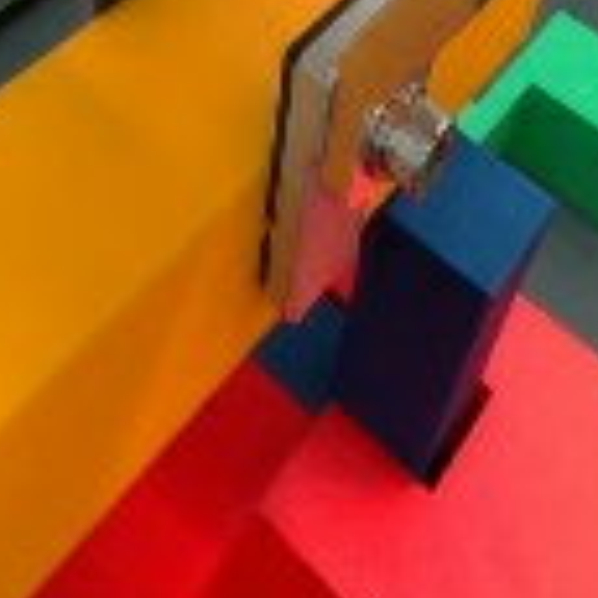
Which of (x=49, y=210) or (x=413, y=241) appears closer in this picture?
(x=49, y=210)

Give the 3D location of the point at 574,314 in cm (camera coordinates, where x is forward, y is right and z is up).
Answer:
(33.4, 10.4, -0.5)

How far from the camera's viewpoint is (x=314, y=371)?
9.48 inches

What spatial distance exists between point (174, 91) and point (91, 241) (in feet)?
0.090

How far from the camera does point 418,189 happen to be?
11.2 centimetres

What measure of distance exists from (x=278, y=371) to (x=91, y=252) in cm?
13.4

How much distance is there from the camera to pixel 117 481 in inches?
4.91

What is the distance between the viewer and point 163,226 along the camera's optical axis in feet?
0.368

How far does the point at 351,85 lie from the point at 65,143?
42 millimetres

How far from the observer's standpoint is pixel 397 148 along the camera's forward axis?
4.35 inches

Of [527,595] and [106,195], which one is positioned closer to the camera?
[106,195]

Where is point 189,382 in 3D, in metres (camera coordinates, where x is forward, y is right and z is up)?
(0.132, -0.018, -0.010)

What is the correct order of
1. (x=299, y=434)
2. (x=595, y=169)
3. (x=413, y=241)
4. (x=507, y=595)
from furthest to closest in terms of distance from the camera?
1. (x=595, y=169)
2. (x=299, y=434)
3. (x=507, y=595)
4. (x=413, y=241)

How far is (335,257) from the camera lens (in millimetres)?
139

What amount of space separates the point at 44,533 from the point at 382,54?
6.8 centimetres

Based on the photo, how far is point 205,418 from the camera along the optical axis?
0.743 ft

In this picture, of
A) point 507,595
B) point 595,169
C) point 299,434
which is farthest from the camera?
point 595,169

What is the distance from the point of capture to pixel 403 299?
19.1cm

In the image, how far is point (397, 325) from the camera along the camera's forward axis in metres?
0.196

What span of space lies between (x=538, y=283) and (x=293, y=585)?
0.172 meters

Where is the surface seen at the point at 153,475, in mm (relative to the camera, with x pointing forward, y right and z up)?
(215, -39, -36)

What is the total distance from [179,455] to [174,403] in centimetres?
9.2

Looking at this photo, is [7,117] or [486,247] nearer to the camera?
[7,117]
